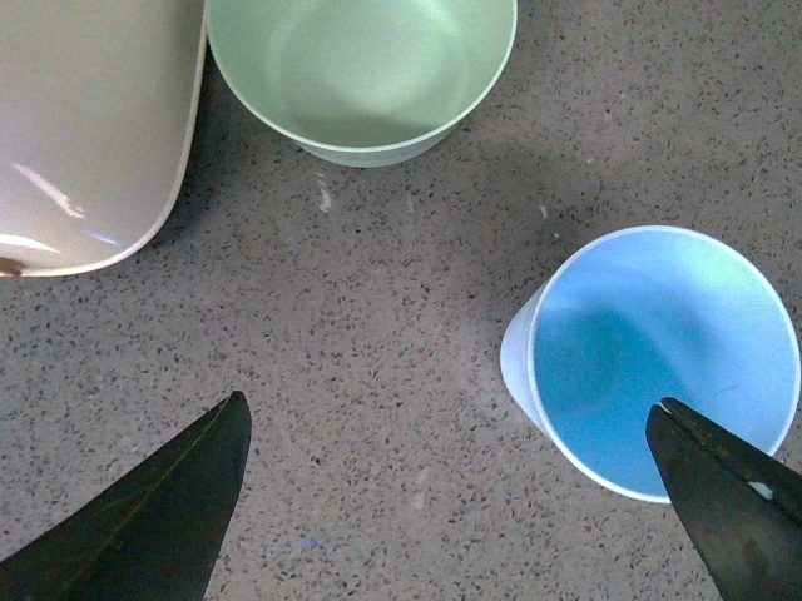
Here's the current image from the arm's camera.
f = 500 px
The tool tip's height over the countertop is 4 inches.
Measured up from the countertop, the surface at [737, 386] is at 3 inches.
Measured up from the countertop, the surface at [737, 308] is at 3 inches.
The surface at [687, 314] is 2 inches above the countertop.
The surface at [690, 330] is 2 inches above the countertop.
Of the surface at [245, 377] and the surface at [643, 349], the surface at [643, 349] is higher.
